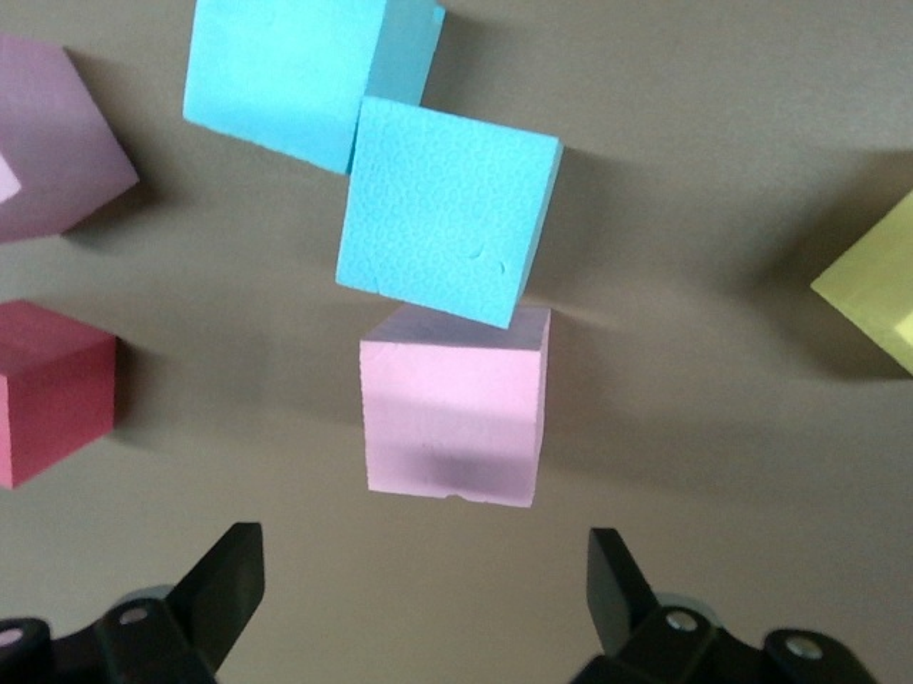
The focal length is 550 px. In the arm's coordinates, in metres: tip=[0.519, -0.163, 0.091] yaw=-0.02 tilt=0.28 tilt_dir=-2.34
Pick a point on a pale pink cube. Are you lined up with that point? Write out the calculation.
Pale pink cube: at (455, 422)
Spot straight below the gripper: (453, 487)
Gap right in the image: about 0.001 m
Gap up in the image: about 0.026 m
Image right, in the arm's axes = (cos(yaw), sin(yaw)) = (cos(-0.02), sin(-0.02)) = (1.000, -0.020)
Image up, in the arm's axes = (-sin(yaw), cos(yaw)) = (0.020, 1.000)
Move = gap right * image right + gap up * image up = 0.001 * (1.000, -0.020) + 0.026 * (0.020, 1.000) = (0.002, 0.026) m
New position = tip + move = (0.519, -0.163) + (0.002, 0.026) = (0.521, -0.137) m
Distance to move = sqrt(0.002^2 + 0.026^2) = 0.026 m
Lined up (within 0.02 m)? 0.026 >= 0.02, so no
